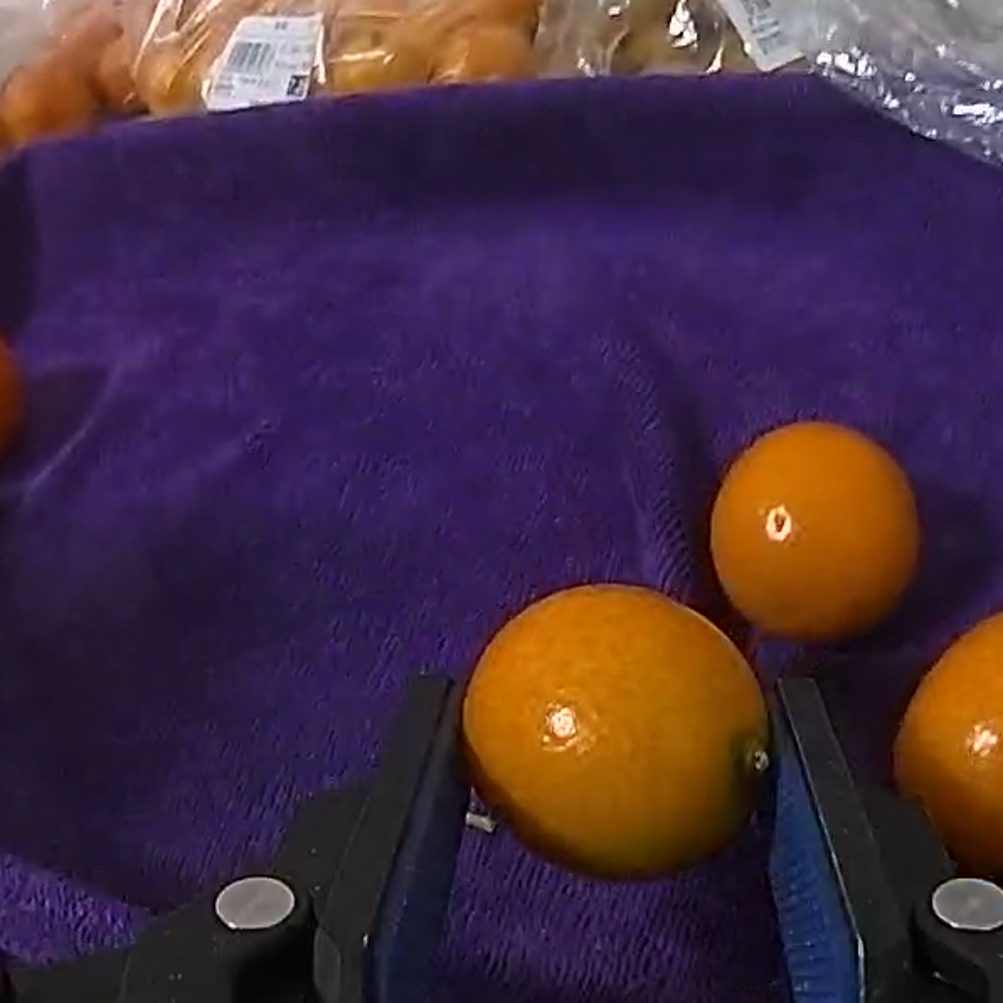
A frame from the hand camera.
**What gripper opening do I need for the smooth orange fruit? A rough figure will do. Tell me briefly.**
34 mm

**At what distance from the camera does the smooth orange fruit appear? A rough figure will do. Tell me briefly.**
Approximately 105 mm.

